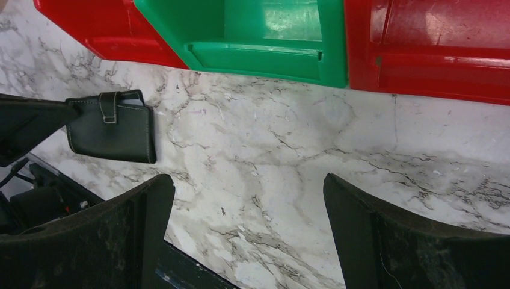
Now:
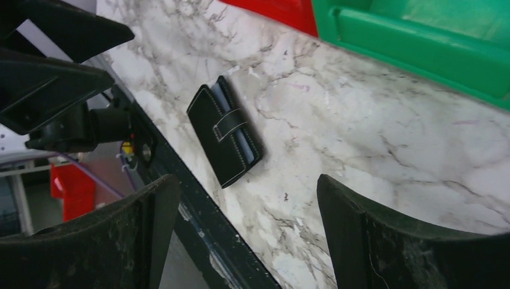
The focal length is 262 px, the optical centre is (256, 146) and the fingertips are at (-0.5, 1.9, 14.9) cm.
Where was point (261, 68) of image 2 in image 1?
[163, 106]
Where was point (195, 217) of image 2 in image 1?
[157, 265]
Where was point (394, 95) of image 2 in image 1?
[267, 96]
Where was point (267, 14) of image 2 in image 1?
[145, 61]
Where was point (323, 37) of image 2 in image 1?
[192, 67]
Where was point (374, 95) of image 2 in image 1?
[254, 100]
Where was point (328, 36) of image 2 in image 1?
[195, 66]
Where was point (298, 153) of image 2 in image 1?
[217, 168]
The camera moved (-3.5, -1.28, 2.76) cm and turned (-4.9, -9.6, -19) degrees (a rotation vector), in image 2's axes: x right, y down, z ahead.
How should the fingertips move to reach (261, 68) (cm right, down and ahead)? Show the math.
Same point in image 1: (163, 106)
Lens distortion: small
Corrected for the turn = (163, 106) rotated by (4.9, 9.6, 19) degrees = (229, 64)
Parallax in x = 229 - 261 = -32 px
Pixels from centre = 229 - 256 = -27 px
Depth = (focal length · move right - pixels from centre · move ahead) / parallax = (262 · (-3.5) - (-27) · 2.76) / (-32) = (-917 - (-74.52)) / (-32) = -842.48 / (-32) = 26.3 cm
Right of the camera = (x - centre x) · depth / focal length = (261 - 256) · 26.3 / 262 = 0.5 cm
Down from the camera = (y - centre y) · depth / focal length = (68 - 146) · 26.3 / 262 = -7.8 cm
From the fingertips = (right, down, depth) - fingertips = (0.5, -7.8, 26.3) - (-0.5, 1.9, 14.9) = (1.0, -9.7, 11.4) cm
Would closing now pinch that exact spot? no
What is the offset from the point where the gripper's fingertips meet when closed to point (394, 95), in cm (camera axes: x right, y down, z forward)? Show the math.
Same point in image 1: (267, 96)
Lens distortion: small
Corrected for the turn = (267, 96) rotated by (4.9, 9.6, 19) degrees = (332, 85)
Parallax in x = 332 - 394 = -62 px
Pixels from centre = 332 - 256 = 76 px
Depth = (focal length · move right - pixels from centre · move ahead) / parallax = (262 · (-3.5) - 76 · 2.76) / (-62) = (-917 - 209.76) / (-62) = -1126.76 / (-62) = 18.2 cm
Right of the camera = (x - centre x) · depth / focal length = (394 - 256) · 18.2 / 262 = 9.6 cm
Down from the camera = (y - centre y) · depth / focal length = (95 - 146) · 18.2 / 262 = -3.5 cm
From the fingertips = (right, down, depth) - fingertips = (9.6, -3.5, 18.2) - (-0.5, 1.9, 14.9) = (10.1, -5.4, 3.3) cm
Would closing now pinch that exact spot? no
